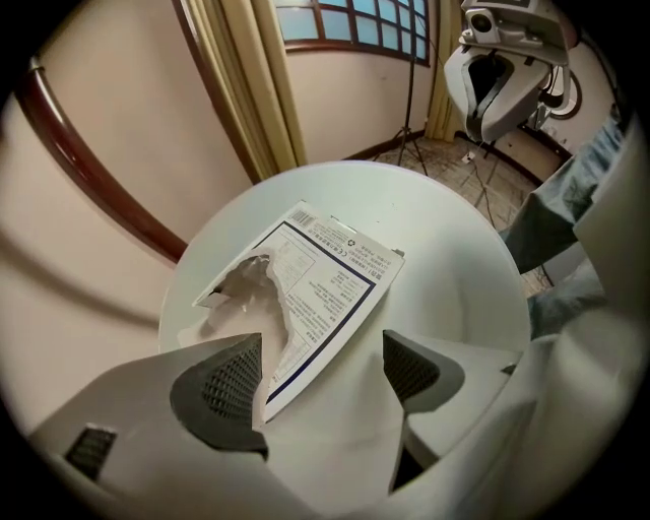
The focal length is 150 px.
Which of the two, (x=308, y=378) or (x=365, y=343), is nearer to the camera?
(x=308, y=378)

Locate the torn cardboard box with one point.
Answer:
(330,269)

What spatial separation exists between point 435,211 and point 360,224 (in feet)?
0.379

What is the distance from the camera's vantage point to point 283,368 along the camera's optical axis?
0.087 meters

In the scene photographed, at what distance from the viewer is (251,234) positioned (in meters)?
0.202

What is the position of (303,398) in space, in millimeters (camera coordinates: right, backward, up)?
(-14, -99, -116)

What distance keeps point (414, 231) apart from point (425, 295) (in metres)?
0.082

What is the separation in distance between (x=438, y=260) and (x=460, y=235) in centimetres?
6.2

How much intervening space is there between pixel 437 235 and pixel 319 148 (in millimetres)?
1114

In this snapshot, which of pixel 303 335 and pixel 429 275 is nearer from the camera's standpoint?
pixel 303 335

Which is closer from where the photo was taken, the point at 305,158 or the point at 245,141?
the point at 245,141

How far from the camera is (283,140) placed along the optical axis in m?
0.554

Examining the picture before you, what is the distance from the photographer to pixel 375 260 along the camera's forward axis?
11.6 centimetres

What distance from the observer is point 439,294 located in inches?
5.04

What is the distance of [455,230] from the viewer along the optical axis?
0.534 feet

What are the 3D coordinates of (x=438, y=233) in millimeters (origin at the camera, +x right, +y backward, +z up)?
(148, -164, 31)

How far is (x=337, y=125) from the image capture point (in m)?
0.899

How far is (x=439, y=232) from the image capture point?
0.165 metres
